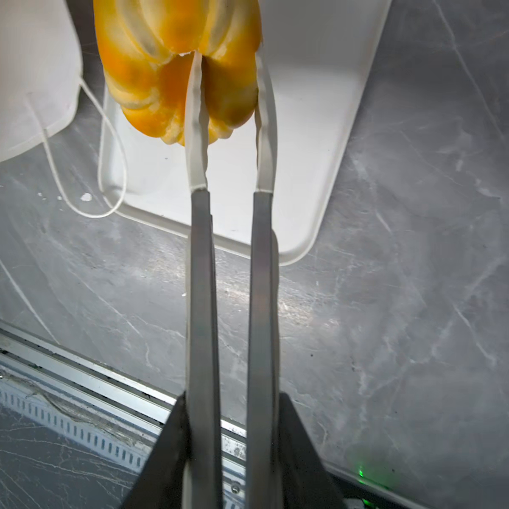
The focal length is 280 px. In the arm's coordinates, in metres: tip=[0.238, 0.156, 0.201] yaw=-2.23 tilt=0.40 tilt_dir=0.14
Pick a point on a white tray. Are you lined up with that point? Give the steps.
White tray: pixel (323, 36)
Where the gripper would land: (227, 408)
Error right in the image ≈ 0.025 m
Error up in the image ≈ 0.175 m
Image right, in the arm's axes = (cos(yaw), sin(yaw)) = (cos(-2.23), sin(-2.23)) = (-0.612, -0.790)
Image up, in the arm's axes = (-sin(yaw), cos(yaw)) = (0.790, -0.612)
Move = error right × image right + error up × image up = 0.025 × (-0.612, -0.790) + 0.175 × (0.790, -0.612) = (0.123, -0.127) m
Target = tip + move = (0.238, 0.156) + (0.123, -0.127) = (0.361, 0.029) m
Length of the move = √(0.123² + (-0.127)²) = 0.177 m
Lined up (within 0.02 m)? 0.177 ≥ 0.02, so no
